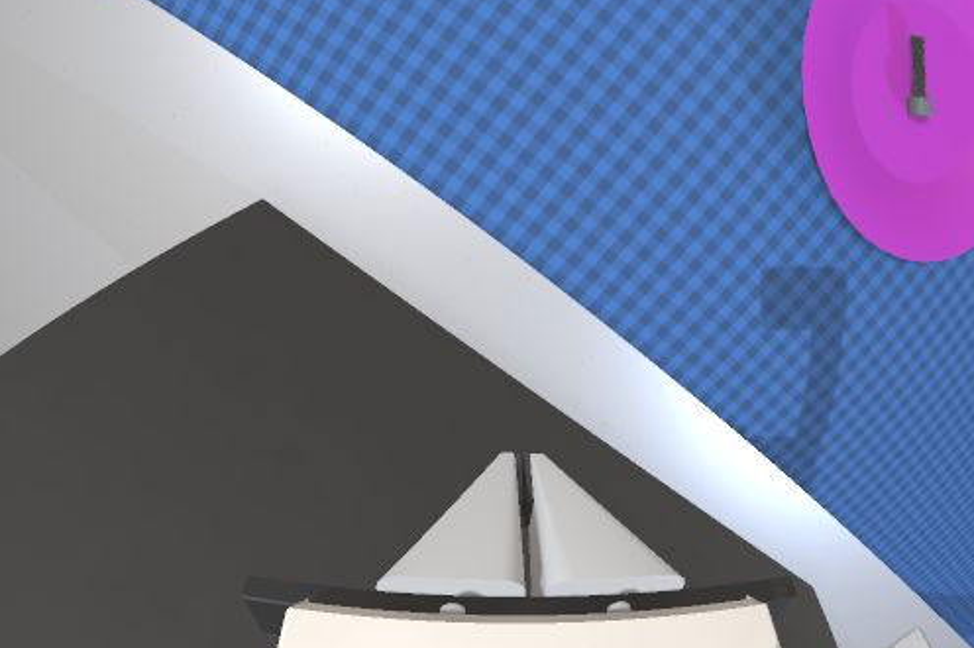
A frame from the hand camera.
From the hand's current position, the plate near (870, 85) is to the right.
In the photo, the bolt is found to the right of the gripper.
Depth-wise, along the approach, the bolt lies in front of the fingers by 0.09 meters.
